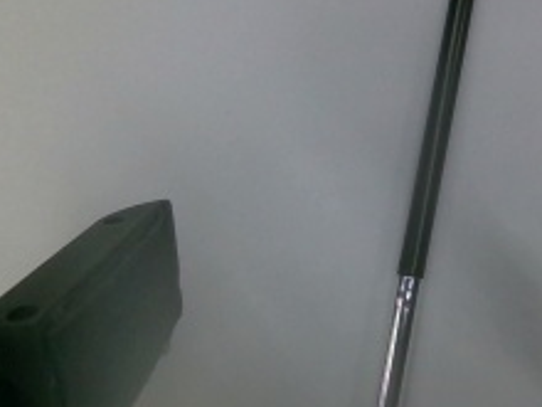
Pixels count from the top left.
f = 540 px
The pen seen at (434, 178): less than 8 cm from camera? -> no
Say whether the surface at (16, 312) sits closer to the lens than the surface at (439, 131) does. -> yes
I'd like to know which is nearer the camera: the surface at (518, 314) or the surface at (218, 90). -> the surface at (518, 314)
